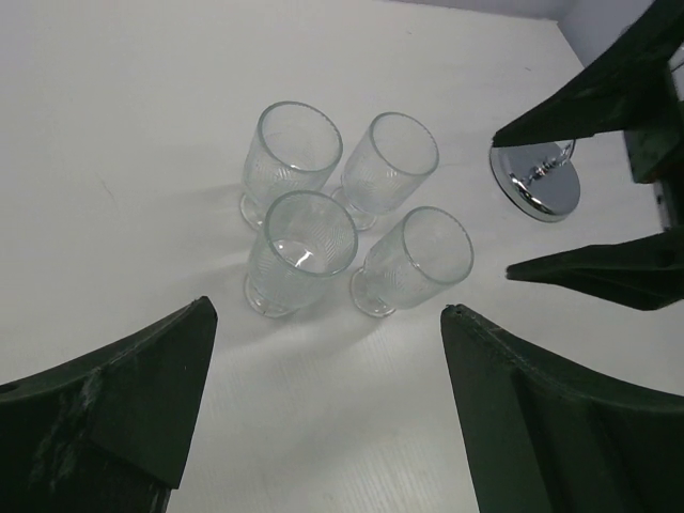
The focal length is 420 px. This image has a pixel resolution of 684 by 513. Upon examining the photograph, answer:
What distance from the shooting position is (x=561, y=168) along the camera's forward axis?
60.6 cm

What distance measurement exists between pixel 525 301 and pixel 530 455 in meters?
0.447

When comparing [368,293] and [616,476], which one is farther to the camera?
[368,293]

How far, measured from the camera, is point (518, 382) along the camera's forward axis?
90 millimetres

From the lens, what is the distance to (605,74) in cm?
22.0

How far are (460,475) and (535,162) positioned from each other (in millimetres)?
424

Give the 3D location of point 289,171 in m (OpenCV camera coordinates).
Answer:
(-0.040, -0.065, 0.303)

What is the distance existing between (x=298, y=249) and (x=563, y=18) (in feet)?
2.777

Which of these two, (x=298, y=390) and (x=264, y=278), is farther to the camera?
(x=298, y=390)

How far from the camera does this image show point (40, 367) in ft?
0.960

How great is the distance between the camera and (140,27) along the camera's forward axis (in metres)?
0.443

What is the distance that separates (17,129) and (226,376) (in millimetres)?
275

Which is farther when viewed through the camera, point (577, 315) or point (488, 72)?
point (488, 72)

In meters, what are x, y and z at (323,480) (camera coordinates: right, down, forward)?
(-0.017, 0.176, 0.334)

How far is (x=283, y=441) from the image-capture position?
0.334 meters

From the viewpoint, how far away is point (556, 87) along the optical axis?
73.1 centimetres

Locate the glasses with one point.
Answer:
[305,246]

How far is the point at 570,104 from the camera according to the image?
0.781ft
